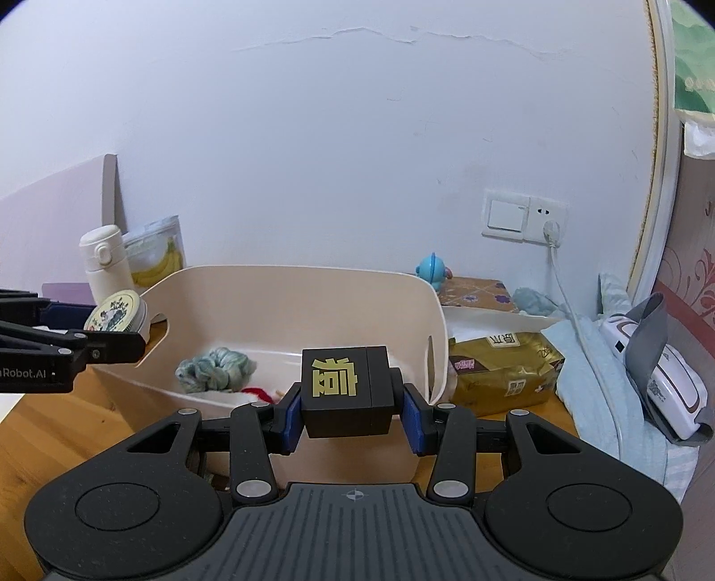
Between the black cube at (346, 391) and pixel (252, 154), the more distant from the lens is pixel (252, 154).
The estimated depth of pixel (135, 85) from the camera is 47.2 cm.
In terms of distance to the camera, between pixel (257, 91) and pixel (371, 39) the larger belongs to pixel (257, 91).
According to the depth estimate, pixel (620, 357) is 38.5 cm from the camera.
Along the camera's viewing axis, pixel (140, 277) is 44.1 cm out.
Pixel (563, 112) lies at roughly 43.4 cm from the camera.
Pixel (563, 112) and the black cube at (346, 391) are 63.2 cm apart.
